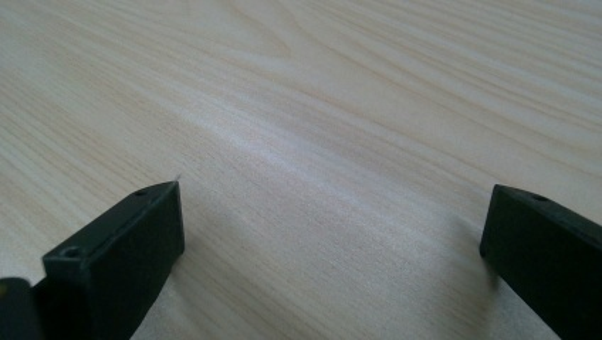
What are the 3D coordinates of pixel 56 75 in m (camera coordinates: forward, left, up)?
(0.129, 0.103, 0.040)

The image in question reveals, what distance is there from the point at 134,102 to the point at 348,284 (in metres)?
0.106

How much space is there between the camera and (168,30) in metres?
0.142

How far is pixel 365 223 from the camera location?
10.0 centimetres

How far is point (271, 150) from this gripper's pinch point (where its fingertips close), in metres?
0.023

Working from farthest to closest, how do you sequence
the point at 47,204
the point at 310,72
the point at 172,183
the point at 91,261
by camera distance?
the point at 310,72, the point at 47,204, the point at 172,183, the point at 91,261

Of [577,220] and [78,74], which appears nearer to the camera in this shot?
[577,220]

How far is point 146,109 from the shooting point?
12.1 centimetres

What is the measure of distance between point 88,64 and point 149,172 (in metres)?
0.065

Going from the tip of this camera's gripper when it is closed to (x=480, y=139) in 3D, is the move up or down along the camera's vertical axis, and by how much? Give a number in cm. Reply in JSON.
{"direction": "up", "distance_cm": 1.8}

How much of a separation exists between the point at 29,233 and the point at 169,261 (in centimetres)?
5.8

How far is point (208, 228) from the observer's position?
100 mm

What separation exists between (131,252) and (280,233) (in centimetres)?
4.6

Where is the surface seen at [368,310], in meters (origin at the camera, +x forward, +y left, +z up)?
(0.089, -0.020, -0.041)

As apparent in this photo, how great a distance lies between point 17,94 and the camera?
125 millimetres

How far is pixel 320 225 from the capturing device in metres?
0.100

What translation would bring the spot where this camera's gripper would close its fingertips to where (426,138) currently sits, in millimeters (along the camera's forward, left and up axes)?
(3, -38, 18)

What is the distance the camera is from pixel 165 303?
0.293 feet

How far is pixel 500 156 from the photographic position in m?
0.112

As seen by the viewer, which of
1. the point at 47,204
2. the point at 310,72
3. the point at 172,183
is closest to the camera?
the point at 172,183

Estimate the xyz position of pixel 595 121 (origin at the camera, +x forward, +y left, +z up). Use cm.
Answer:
(11.8, -11.4, 1.9)

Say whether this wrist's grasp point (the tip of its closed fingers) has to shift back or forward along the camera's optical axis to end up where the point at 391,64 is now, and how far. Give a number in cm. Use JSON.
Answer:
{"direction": "forward", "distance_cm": 2.0}

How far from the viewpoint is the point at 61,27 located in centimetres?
14.3

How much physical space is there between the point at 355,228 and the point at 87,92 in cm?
11.9

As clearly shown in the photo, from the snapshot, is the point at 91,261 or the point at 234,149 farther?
the point at 234,149

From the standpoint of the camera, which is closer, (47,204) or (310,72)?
(47,204)

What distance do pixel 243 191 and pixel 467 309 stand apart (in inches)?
3.04
